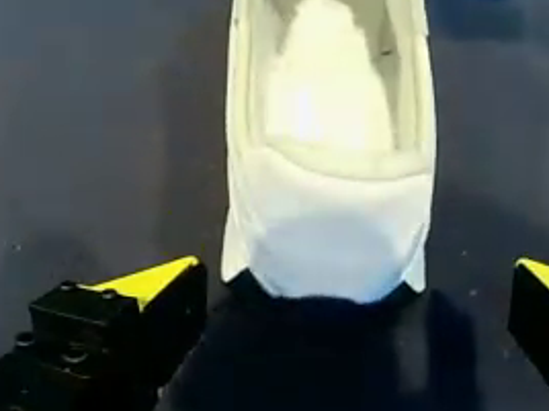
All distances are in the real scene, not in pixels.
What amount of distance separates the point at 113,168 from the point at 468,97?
0.687ft

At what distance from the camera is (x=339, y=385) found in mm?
185

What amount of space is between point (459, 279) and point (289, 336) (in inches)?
3.34

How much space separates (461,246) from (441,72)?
0.110 m

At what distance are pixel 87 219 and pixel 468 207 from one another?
0.201 metres

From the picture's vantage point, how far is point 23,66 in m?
0.267

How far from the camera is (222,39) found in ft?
0.854

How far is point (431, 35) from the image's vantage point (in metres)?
0.250

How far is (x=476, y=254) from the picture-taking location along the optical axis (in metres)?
0.199

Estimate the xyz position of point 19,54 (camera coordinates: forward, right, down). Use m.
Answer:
(0.272, -0.198, -0.097)

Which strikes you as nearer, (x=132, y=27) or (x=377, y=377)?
(x=377, y=377)

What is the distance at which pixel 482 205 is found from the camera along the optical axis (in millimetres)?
207

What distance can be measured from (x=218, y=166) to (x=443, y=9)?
0.612 feet

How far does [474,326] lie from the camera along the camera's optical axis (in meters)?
0.187

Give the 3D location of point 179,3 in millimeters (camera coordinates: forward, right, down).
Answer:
(276, -72, -137)

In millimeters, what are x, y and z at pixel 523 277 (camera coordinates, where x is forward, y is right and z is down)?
(99, 63, 22)

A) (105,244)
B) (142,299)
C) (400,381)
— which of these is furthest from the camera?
(105,244)

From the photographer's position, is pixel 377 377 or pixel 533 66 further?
pixel 533 66

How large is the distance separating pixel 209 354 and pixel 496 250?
0.485 feet

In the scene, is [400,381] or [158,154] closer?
[400,381]

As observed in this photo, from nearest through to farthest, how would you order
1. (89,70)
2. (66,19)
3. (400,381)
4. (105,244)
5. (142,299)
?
1. (142,299)
2. (400,381)
3. (105,244)
4. (89,70)
5. (66,19)

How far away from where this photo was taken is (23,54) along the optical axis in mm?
271

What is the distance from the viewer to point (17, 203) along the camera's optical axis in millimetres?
228
